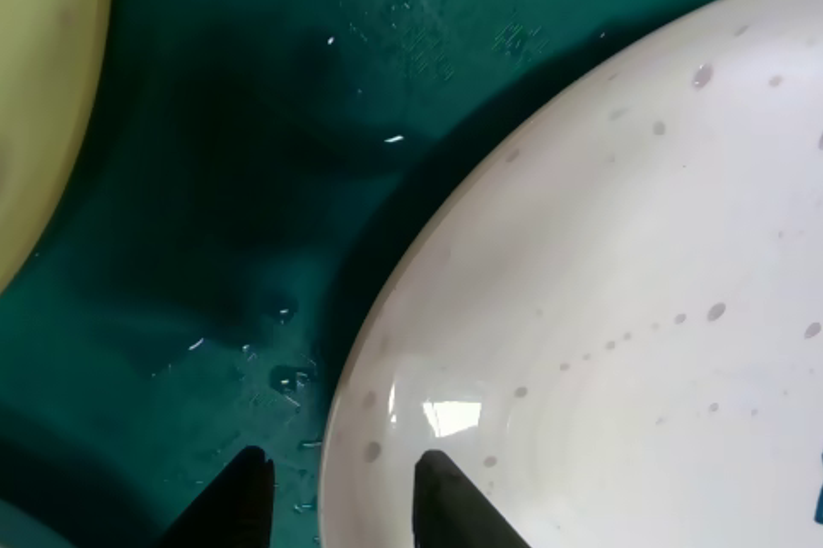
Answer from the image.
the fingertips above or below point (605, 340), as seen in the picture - below
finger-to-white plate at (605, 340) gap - 2.5 inches
